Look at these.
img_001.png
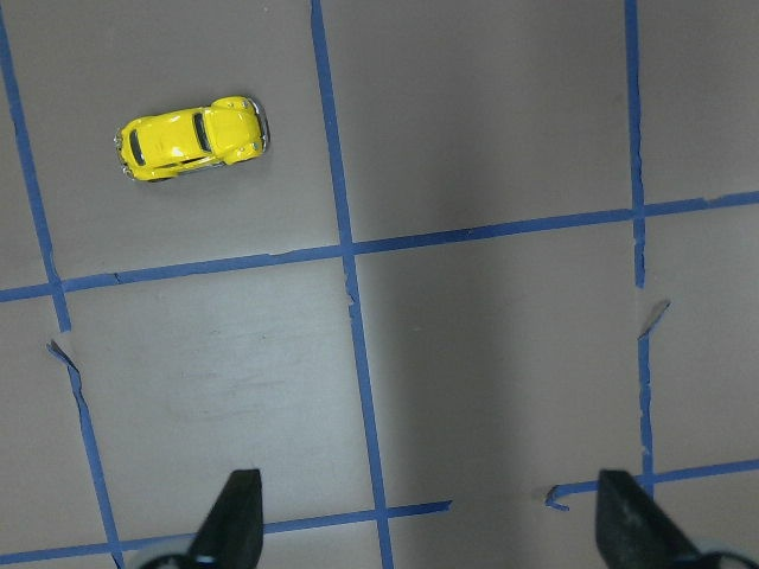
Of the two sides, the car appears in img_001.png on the left.
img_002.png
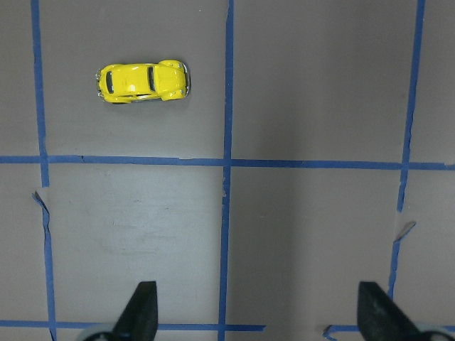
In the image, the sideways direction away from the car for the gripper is right.
